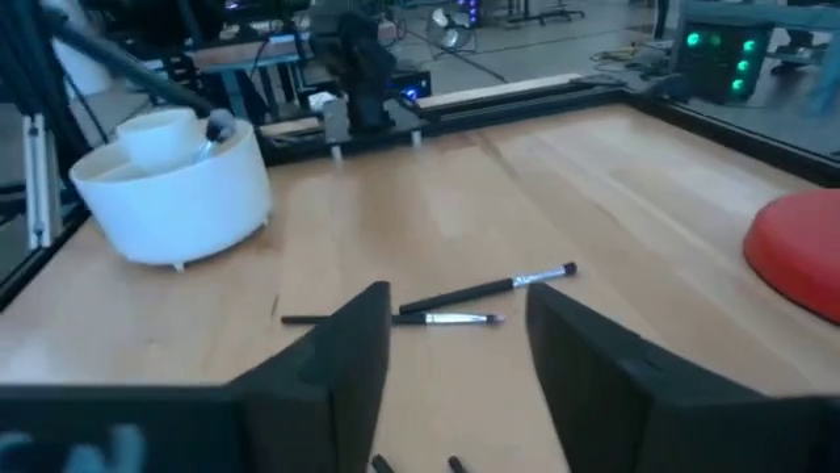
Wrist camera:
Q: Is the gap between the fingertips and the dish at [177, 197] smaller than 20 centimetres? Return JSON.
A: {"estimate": false}
